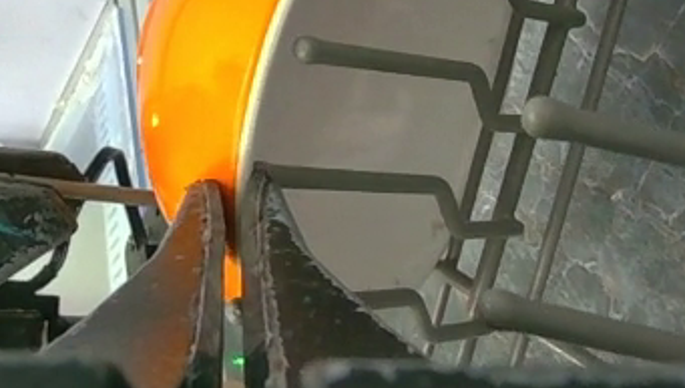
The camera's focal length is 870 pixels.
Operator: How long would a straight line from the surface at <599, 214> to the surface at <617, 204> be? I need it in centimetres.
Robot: about 0.7 cm
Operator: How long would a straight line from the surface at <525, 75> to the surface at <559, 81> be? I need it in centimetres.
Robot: about 1.4 cm
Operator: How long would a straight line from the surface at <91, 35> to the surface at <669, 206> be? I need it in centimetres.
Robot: about 53.1 cm
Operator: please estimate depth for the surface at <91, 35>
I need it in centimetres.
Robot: about 66.1 cm
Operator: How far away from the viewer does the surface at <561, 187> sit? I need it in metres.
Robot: about 0.254 m
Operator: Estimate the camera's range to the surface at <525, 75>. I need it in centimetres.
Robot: about 27.1 cm
